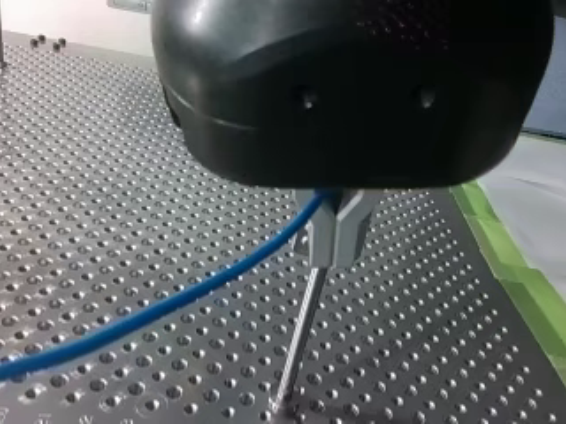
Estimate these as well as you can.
viewer distance to the point at <179, 281> (cm): 37.4
the point at <273, 207> range from camera (cm): 49.3
closer to camera (the point at <137, 90> vs the point at <259, 310>): point at <259, 310>
Distance (the point at <137, 90>, the point at <179, 281>) (cm): 39.3
the point at <38, 179> depth (from camera) (cm): 45.9
the point at <515, 308> observed depth (cm): 42.4
depth reading for the point at <351, 333> (cm): 36.2
